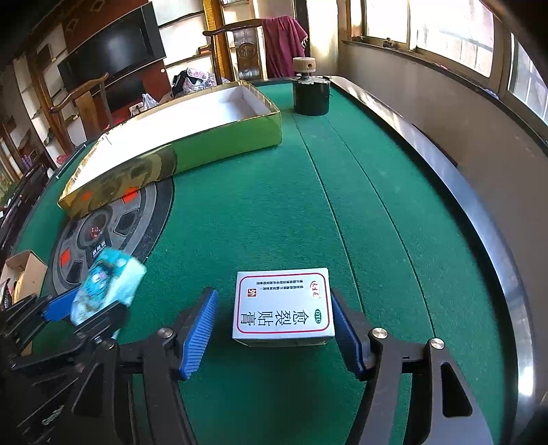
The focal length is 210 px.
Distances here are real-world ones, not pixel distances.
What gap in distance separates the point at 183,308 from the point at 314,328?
92 mm

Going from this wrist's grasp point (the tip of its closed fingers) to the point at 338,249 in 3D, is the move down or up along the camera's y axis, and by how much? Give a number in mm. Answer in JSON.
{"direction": "up", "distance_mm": 27}

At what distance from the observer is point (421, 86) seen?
669 millimetres

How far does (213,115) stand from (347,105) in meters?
0.237

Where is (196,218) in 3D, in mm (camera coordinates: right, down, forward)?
(-65, -16, 177)

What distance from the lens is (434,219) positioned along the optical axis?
150 mm

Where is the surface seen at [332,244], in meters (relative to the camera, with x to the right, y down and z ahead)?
(0.044, 0.006, 0.148)

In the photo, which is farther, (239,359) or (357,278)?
(357,278)

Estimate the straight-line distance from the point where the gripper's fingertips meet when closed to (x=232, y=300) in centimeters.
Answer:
2.7

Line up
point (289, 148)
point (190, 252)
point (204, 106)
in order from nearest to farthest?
point (190, 252) < point (289, 148) < point (204, 106)

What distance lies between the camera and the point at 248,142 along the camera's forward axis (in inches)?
8.48

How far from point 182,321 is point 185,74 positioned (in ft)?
6.031

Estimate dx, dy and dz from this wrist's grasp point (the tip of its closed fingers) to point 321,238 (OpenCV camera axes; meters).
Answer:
(0.036, -0.035, 0.023)

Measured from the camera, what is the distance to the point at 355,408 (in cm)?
8.3

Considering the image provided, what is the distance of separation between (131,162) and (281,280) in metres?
0.207

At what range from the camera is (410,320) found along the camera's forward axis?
0.353ft

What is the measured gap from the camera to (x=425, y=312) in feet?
0.355

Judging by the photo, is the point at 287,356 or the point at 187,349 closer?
the point at 187,349

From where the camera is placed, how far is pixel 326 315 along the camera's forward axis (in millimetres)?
87

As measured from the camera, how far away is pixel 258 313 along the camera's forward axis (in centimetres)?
9.2

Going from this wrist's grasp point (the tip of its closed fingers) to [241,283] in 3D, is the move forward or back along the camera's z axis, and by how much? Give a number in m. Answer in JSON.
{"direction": "back", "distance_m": 0.028}

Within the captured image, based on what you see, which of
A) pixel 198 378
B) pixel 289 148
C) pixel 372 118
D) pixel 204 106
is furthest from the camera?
pixel 204 106

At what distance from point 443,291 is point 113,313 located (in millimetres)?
235

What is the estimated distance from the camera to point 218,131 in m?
0.193

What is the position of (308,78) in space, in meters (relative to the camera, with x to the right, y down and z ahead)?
(0.057, -0.240, 0.250)

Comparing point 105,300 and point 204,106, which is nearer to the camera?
point 105,300

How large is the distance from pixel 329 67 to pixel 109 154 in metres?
1.749
